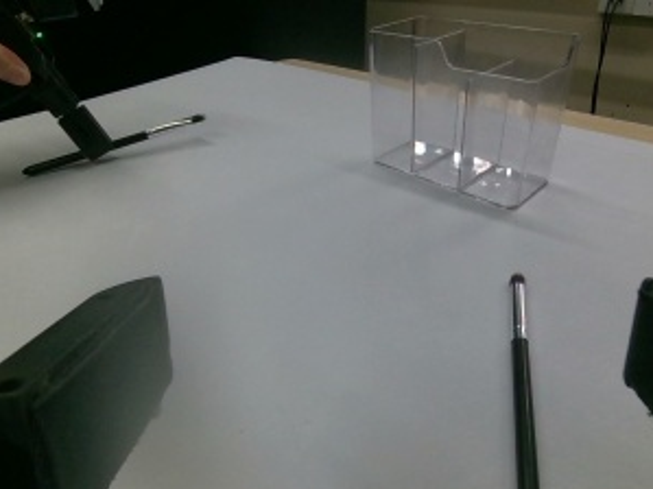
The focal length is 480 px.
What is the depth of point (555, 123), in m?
0.310
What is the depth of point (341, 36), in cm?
137.9
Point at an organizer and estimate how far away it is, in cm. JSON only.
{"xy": [468, 77], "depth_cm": 29.1}
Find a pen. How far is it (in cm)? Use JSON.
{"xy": [525, 442], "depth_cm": 17.7}
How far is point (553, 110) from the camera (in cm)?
29.8
